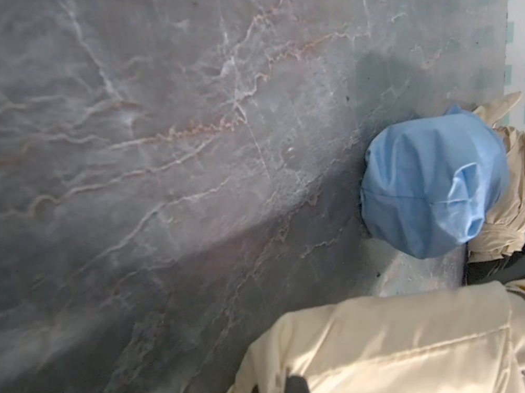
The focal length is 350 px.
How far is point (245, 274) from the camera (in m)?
0.12
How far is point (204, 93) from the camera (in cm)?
10.0
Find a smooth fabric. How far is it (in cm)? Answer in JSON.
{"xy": [435, 181], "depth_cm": 15.7}
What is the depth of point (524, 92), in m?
0.56
